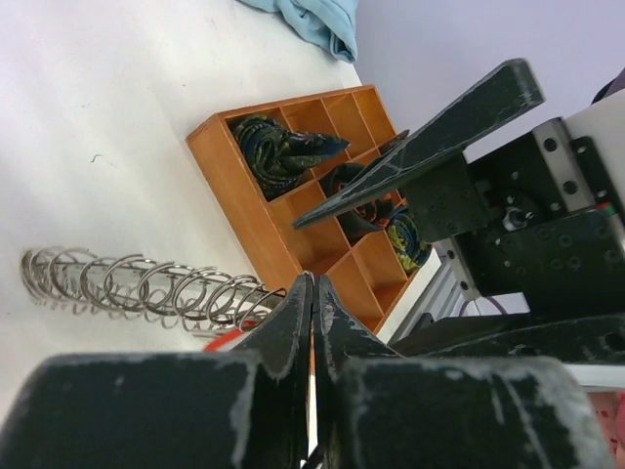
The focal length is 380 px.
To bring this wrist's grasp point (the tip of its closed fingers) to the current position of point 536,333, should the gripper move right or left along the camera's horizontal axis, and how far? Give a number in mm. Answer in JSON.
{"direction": "right", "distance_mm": 95}

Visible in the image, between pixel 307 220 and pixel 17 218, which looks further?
pixel 17 218

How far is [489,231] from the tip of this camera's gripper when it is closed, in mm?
109

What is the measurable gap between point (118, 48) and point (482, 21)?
0.536m

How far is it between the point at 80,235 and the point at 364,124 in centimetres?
37.8

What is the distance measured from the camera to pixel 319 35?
1.841 feet

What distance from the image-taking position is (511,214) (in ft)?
0.626

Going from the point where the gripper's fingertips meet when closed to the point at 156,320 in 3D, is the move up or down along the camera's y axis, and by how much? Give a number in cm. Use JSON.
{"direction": "down", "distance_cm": 4.4}

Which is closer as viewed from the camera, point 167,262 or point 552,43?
point 167,262

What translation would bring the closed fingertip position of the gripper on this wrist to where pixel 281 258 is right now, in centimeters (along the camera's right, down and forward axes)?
(-3.0, 0.3, 18.9)

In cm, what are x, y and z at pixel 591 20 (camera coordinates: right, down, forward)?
(38.0, -29.8, 52.6)

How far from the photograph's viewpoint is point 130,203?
0.287 m

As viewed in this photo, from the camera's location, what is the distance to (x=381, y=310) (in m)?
0.415

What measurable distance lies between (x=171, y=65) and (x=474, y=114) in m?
0.302

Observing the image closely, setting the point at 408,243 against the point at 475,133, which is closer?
the point at 475,133

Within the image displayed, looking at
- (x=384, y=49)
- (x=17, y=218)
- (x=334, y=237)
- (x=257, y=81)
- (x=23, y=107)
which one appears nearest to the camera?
(x=17, y=218)

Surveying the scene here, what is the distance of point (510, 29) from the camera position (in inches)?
22.70

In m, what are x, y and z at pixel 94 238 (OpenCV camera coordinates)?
(-0.154, 0.004, 0.260)

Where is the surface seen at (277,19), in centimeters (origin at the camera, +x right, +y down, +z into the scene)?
(-5.6, -29.6, 52.1)

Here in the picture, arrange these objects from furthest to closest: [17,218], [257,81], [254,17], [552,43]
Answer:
[552,43] → [254,17] → [257,81] → [17,218]

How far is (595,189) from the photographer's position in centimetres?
15.6

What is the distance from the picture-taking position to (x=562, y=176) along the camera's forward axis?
0.159m

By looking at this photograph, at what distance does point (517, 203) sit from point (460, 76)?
1.734ft

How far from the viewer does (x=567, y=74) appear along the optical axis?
559 mm

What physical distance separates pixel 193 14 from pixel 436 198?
13.61 inches

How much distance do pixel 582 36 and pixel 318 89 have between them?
382 millimetres

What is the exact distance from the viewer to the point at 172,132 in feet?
1.101
